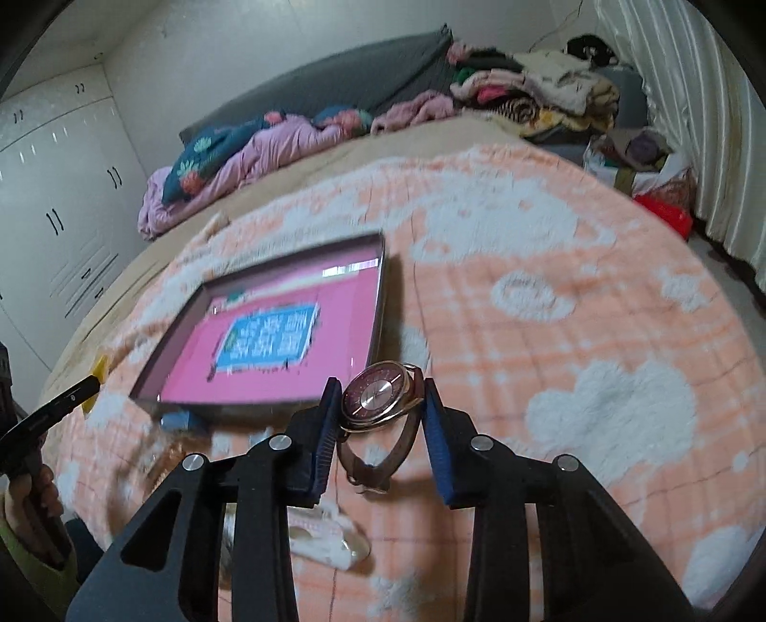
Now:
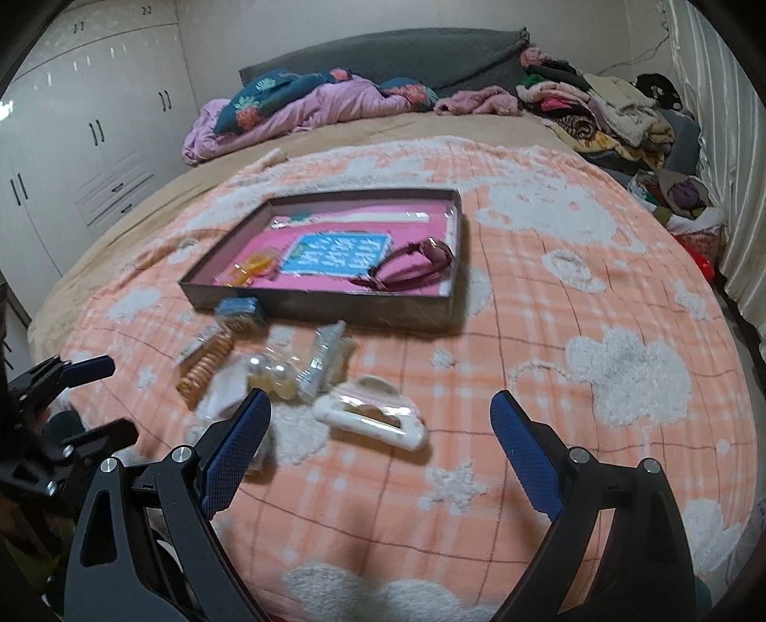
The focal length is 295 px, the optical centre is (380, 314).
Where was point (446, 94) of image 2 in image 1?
[382, 111]
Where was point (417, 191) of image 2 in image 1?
[340, 243]
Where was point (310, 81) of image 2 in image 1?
[245, 131]
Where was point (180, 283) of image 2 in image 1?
[130, 396]
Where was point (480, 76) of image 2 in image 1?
[412, 85]
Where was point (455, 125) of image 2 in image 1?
[392, 143]
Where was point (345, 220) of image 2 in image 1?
[276, 291]
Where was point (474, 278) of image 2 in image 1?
[408, 342]
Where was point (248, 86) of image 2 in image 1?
[187, 149]
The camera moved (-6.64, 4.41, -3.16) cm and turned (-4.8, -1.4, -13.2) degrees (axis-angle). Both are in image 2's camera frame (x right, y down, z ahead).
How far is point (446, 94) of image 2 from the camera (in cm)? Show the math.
Same point in image 1: (382, 111)
Lens distortion: too large to triangulate
Estimated depth ≈ 149.0 cm
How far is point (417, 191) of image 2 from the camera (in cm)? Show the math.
Same point in image 1: (340, 243)
Lens distortion: too large to triangulate
Estimated depth ≈ 38.1 cm
